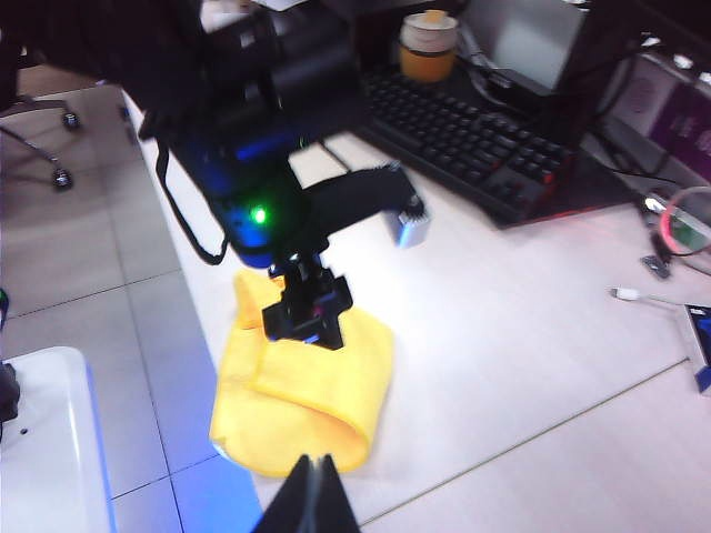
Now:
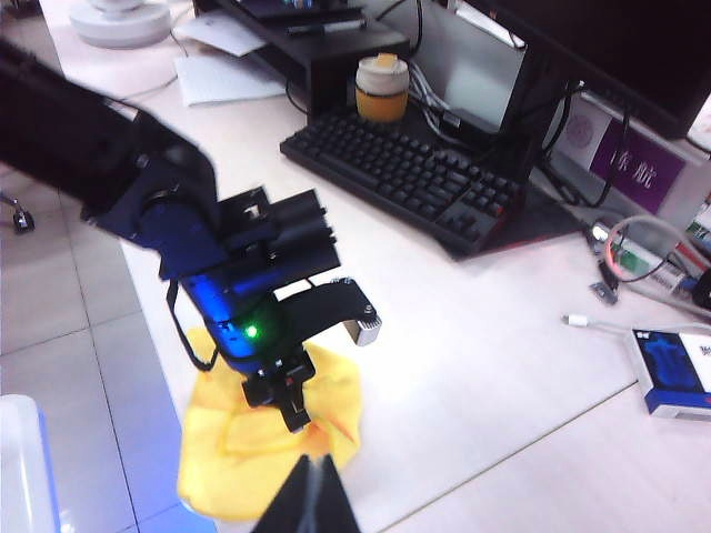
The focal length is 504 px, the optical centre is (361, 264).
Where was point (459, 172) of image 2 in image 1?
[506, 136]
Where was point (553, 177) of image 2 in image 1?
[608, 143]
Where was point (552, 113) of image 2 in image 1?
[611, 75]
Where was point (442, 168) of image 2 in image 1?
[489, 131]
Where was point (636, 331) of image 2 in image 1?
[689, 307]
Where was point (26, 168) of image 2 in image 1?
moved
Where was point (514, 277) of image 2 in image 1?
[561, 247]
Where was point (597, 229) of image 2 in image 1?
[651, 200]
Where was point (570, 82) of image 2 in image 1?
[633, 41]
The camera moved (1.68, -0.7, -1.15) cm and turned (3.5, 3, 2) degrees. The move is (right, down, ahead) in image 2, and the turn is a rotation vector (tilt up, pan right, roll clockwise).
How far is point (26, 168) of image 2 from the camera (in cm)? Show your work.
Match in image 1: it moved, so can't triangulate
Estimated depth: about 26.5 cm
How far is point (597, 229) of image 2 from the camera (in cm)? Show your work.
Match in image 1: (651, 200)
Lens distortion: small
Corrected for the turn = (651, 200) rotated by (-3.5, -3, -2) degrees = (613, 223)
Disparity in x = 613 - 597 = 16 px
Pixels from centre = 613 - 361 = 252 px
Depth = (focal length * move right - pixels from centre * move ahead) / disparity = (504 * 1.68 - 252 * (-1.15)) / 16 = (846.72 - (-289.8)) / 16 = 1136.52 / 16 = 71.0 cm
